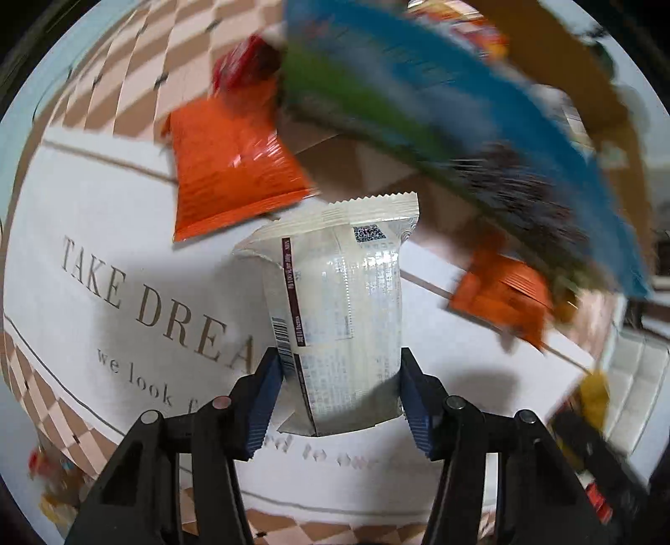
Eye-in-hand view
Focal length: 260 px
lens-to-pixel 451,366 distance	187 millimeters
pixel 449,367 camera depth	186 millimeters
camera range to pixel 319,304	104 millimeters
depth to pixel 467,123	93 millimeters
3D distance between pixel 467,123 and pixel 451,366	173 millimeters
